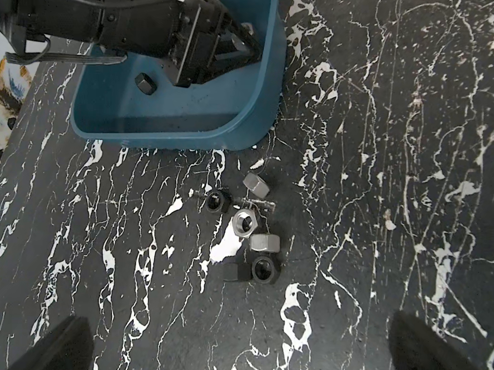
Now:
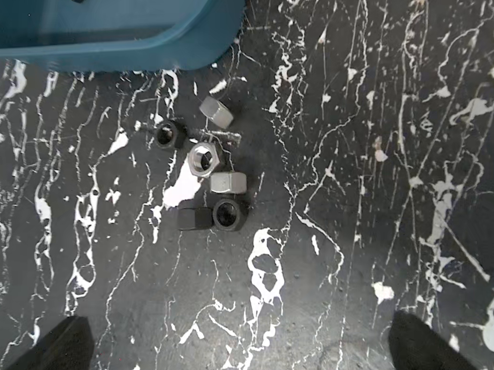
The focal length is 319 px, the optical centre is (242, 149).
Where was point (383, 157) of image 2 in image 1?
[392, 226]
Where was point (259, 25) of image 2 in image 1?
[290, 117]
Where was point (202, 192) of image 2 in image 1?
[242, 250]
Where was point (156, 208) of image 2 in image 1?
[203, 262]
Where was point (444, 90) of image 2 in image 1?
[439, 174]
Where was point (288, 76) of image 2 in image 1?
[313, 158]
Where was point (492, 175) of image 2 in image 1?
[483, 244]
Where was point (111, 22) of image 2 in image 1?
[173, 110]
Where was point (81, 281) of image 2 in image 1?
[137, 324]
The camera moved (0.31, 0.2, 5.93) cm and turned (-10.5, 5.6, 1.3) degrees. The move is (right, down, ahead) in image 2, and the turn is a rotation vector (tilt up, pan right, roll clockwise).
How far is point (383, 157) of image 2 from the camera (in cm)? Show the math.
In image 1: (392, 226)
Lens distortion: small
Without the rotation = (392, 226) rotated by (10.5, -5.6, -1.3) degrees = (353, 161)
Shift in x = 353 - 383 = -30 px
Pixels from centre = 353 - 242 = 111 px
Depth = (focal length * move right - pixels from centre * move ahead) / shift = (319 * 0.31 - 111 * 5.93) / (-30) = (98.89 - 658.23) / (-30) = -559.34 / (-30) = 18.6 cm
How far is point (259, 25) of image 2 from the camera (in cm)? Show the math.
In image 1: (290, 117)
Lens distortion: small, but non-square pixels can throw off triangulation
Depth by eye ~ 24.1 cm
